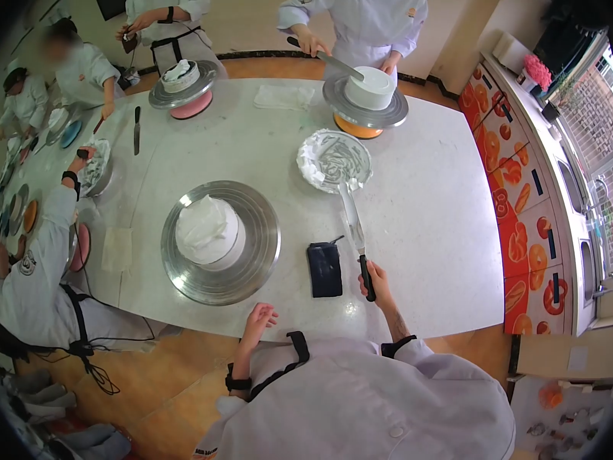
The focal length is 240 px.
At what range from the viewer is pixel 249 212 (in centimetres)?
53.4

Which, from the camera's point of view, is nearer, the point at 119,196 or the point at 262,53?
the point at 119,196

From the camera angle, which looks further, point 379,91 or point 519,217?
point 519,217

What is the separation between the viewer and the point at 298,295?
62.4 centimetres

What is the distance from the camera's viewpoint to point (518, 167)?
1292 mm

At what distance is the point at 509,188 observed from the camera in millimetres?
1423

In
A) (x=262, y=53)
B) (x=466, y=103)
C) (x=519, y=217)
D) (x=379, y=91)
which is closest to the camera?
(x=379, y=91)

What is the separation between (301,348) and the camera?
1.472 feet

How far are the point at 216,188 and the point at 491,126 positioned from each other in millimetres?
2416

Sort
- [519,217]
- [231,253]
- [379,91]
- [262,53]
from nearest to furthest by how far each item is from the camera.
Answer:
[231,253] → [379,91] → [519,217] → [262,53]

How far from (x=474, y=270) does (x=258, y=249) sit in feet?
2.40

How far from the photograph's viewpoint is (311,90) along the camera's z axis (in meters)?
0.84

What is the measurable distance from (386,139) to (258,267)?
653 mm

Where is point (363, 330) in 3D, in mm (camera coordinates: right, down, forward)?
(159, 280, 602)

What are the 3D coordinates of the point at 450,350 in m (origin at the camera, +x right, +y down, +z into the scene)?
(1.124, 0.956, 1.424)

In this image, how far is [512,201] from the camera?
140.0cm

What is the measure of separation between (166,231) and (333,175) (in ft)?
1.71

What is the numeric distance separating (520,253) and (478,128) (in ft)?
4.48

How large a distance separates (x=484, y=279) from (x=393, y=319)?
46.7 centimetres

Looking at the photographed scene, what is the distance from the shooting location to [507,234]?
150.7 cm

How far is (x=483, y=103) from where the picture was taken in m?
1.56

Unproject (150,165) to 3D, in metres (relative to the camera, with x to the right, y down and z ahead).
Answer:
(-0.592, -0.239, 0.728)
